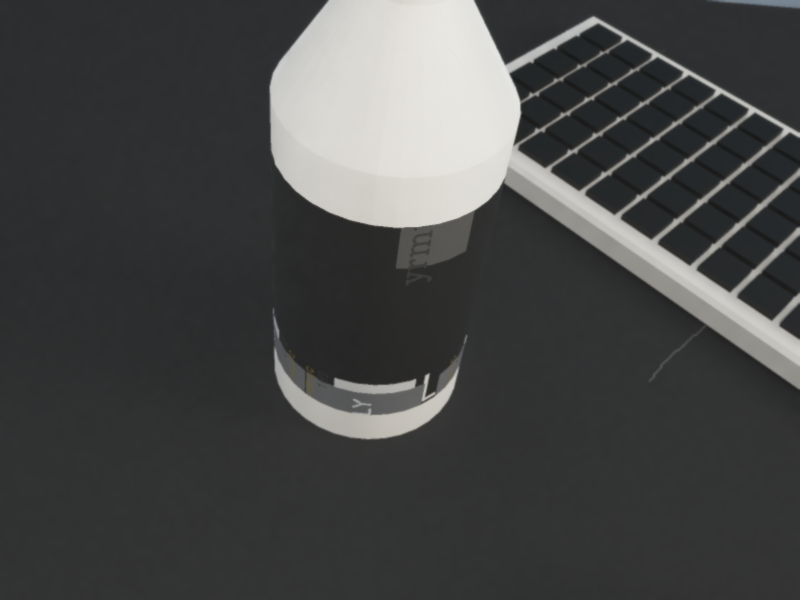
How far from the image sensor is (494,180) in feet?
0.788

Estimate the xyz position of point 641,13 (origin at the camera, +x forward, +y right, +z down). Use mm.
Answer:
(514, 138, -164)

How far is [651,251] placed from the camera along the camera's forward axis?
36.7cm

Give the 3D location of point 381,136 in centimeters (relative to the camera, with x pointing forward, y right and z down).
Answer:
(21.8, -0.4, -4.0)

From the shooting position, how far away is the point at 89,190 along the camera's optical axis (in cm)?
37.8

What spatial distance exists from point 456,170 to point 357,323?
62 mm

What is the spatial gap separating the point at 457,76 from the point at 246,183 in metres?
0.191

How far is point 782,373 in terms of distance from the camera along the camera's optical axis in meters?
0.344

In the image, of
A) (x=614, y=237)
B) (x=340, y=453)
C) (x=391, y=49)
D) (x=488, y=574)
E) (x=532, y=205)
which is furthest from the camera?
(x=532, y=205)

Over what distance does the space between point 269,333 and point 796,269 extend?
213mm

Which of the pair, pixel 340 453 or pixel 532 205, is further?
pixel 532 205

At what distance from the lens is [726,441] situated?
1.069 feet

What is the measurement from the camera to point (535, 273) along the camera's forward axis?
37.2cm

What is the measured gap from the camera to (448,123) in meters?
0.220

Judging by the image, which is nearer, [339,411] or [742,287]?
[339,411]

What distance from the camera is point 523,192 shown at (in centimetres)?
39.8

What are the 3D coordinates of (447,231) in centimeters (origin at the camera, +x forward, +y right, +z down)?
(24.1, 1.3, -1.8)

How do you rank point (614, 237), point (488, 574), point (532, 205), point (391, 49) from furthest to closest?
point (532, 205)
point (614, 237)
point (488, 574)
point (391, 49)

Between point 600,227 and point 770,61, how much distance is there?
0.197 m

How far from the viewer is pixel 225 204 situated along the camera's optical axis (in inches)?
14.99

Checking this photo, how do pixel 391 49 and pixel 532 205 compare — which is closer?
pixel 391 49

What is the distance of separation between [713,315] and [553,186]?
3.39 inches

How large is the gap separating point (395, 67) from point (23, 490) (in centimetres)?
18.3
